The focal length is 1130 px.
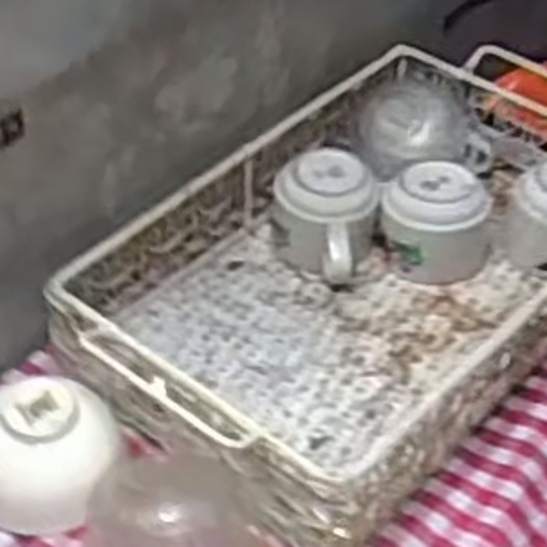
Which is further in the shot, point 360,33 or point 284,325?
point 360,33

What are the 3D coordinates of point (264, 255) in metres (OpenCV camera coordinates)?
(-0.007, -0.014, 0.882)

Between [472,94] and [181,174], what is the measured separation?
25.3cm

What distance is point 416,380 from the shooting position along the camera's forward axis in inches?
31.09

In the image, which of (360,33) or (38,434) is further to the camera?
(360,33)

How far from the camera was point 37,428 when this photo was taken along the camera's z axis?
2.225ft

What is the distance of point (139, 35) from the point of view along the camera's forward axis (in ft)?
2.356

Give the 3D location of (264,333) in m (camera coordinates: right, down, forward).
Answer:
(-0.007, 0.043, 0.822)

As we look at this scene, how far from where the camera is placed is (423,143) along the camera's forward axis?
91.3 cm

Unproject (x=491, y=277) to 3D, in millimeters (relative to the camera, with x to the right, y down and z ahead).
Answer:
(165, 4, 877)

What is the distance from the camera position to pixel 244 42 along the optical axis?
0.825 metres

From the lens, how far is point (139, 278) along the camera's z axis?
831 mm

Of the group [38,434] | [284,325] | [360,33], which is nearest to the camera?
[38,434]

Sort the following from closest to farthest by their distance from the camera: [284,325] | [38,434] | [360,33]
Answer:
[38,434], [284,325], [360,33]

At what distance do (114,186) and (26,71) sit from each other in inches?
5.40

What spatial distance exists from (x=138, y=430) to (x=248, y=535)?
0.133 m

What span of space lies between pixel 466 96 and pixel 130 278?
0.324 metres

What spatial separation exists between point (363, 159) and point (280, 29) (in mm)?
116

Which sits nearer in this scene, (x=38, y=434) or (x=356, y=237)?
(x=38, y=434)

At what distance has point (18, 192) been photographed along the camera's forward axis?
70.9 centimetres

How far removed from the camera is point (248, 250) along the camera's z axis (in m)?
0.889

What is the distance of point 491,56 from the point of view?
951 millimetres

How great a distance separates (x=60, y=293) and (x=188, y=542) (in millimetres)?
200
